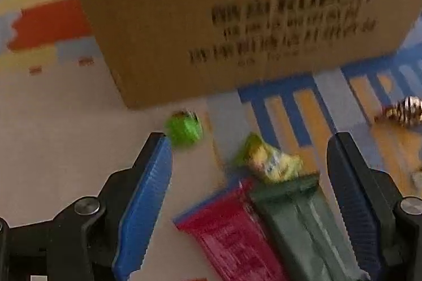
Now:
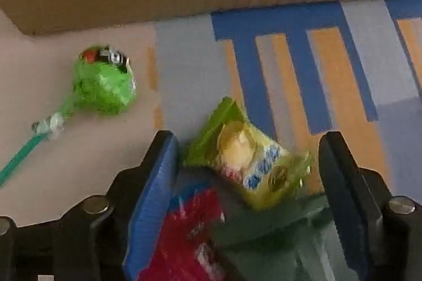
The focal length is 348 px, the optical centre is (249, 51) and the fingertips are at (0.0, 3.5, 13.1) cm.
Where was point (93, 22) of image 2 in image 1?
[174, 98]
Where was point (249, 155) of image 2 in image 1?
[266, 157]
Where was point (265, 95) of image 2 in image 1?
[271, 128]
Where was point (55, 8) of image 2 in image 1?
[155, 91]
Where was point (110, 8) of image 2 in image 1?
[185, 89]
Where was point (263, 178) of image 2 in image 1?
[275, 169]
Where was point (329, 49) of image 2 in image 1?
[306, 101]
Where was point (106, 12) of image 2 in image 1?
[182, 92]
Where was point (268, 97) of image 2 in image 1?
[273, 129]
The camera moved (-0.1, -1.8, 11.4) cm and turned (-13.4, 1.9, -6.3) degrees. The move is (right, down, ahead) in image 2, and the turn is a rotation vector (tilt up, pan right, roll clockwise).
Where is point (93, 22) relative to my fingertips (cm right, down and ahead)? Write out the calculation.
Match in image 1: (174, 98)
Lens distortion: too large to triangulate
Depth by eye ≈ 13.1 cm
Right of the camera ≈ -6.3 cm
Down from the camera ≈ -1.2 cm
Offset = (right, down, depth) - fingertips = (-6.3, -1.2, 13.1) - (0.0, 3.5, 13.1) = (-6.3, -4.7, 0.0) cm
Would closing now pinch that exact spot? no
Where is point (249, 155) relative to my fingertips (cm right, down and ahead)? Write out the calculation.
Match in image 1: (266, 157)
Lens distortion: small
Corrected for the turn = (266, 157) rotated by (13.4, -1.9, 6.3) degrees = (247, 73)
Parallax in y = 73 - 155 = -82 px
Pixels from centre = 73 - 51 = 22 px
Depth = (focal length · move down - pixels from centre · move ahead) / parallax = (348 · (-1.8) - 22 · 11.4) / (-82) = (-626.4 - 250.8) / (-82) = -877.2 / (-82) = 10.7 cm
Right of the camera = (x - centre x) · depth / focal length = (249 - 249) · 10.7 / 348 = 0.0 cm
Down from the camera = (y - centre y) · depth / focal length = (155 - 51) · 10.7 / 348 = 3.2 cm
Offset = (right, down, depth) - fingertips = (0.0, 3.2, 10.7) - (0.0, 3.5, 13.1) = (0.0, -0.3, -2.4) cm
Would closing now pinch that exact spot? yes
